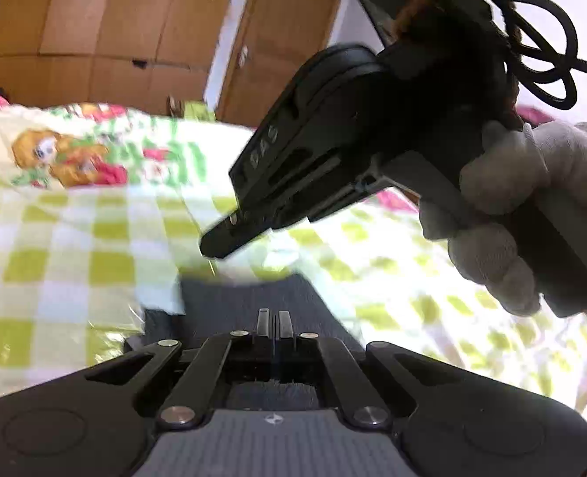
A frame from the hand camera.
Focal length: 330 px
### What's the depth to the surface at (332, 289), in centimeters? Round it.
roughly 44 centimeters

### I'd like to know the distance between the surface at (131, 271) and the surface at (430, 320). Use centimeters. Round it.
roughly 40 centimeters

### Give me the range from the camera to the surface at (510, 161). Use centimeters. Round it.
roughly 10 centimeters

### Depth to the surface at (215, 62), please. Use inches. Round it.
roughly 94 inches

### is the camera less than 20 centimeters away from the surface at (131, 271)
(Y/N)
N

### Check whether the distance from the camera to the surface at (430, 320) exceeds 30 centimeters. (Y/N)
Y

